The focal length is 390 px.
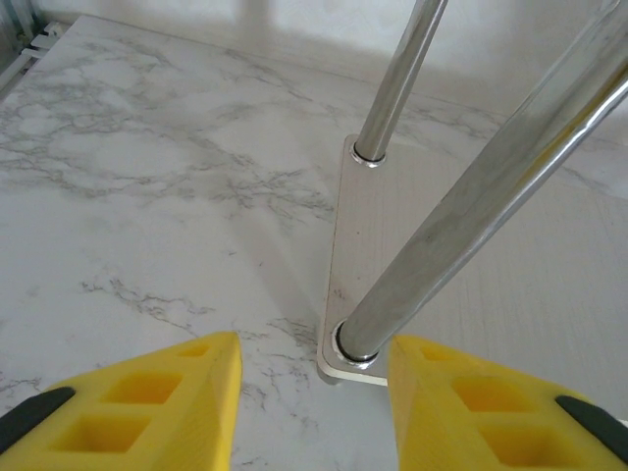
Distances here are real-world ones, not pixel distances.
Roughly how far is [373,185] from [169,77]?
273mm

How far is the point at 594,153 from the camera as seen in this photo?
0.495m

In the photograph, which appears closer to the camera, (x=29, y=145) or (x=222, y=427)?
(x=222, y=427)

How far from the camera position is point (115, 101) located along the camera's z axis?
0.386 meters

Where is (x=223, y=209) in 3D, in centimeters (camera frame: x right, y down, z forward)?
(-7.9, -2.2, 34.0)

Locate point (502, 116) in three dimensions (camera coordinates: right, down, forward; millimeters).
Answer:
(250, -154, 501)

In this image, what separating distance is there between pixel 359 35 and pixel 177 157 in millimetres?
250

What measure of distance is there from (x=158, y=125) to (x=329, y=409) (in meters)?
0.305

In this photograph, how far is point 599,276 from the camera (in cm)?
29.5

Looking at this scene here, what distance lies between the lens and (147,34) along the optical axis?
1.486 ft

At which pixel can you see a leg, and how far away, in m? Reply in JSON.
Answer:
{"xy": [461, 217], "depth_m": 0.122}

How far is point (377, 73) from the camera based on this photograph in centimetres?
47.4

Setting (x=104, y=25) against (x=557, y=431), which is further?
(x=104, y=25)

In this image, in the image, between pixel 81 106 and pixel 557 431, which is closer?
pixel 557 431

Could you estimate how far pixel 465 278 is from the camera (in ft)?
0.882

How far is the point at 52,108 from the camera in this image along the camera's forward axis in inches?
14.40

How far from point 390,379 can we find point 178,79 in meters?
0.422

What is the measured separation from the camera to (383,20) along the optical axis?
1.378 feet
